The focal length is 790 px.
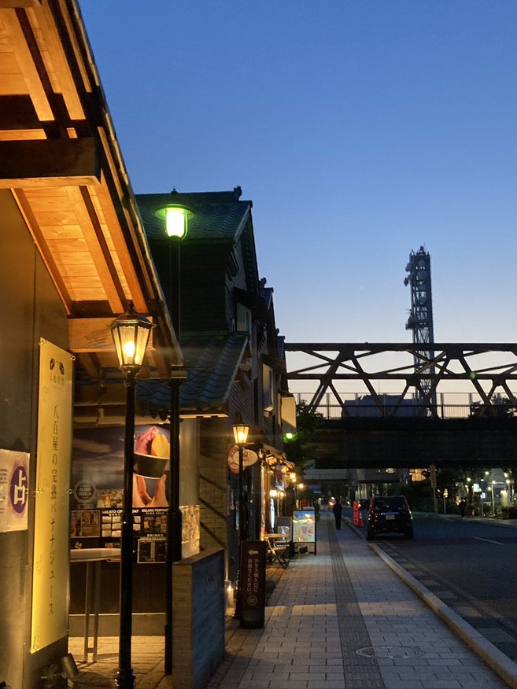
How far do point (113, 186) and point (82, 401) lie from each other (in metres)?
4.37

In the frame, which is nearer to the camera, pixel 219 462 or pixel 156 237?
pixel 219 462

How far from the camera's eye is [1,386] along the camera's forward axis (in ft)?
17.9

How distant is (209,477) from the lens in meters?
14.9

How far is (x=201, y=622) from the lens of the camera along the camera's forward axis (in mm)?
7823

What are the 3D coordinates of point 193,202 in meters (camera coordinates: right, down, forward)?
(-2.01, -4.43, 24.84)

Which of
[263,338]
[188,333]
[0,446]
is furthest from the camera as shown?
[263,338]

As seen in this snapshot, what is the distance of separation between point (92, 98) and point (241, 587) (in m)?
7.93

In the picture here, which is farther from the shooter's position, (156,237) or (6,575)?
(156,237)

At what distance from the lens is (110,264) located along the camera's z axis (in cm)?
712

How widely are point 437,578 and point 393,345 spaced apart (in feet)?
86.3

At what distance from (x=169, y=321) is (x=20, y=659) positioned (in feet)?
11.9

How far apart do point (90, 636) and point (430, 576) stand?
9.44 metres

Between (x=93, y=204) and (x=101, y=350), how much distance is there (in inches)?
69.6

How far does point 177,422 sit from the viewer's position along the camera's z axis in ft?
32.3

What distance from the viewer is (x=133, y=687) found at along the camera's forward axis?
557 cm

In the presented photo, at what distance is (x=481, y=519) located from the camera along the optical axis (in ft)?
184

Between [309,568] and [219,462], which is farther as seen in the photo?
[309,568]

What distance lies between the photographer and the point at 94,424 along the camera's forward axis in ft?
39.3

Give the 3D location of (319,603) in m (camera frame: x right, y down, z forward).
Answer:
(1.10, 4.64, 13.93)

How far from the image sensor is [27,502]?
5.83 meters

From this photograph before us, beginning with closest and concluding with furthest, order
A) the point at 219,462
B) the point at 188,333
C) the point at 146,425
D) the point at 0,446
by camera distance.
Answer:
the point at 0,446
the point at 146,425
the point at 219,462
the point at 188,333

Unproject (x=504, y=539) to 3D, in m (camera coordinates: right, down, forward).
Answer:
(10.17, 8.04, 32.00)
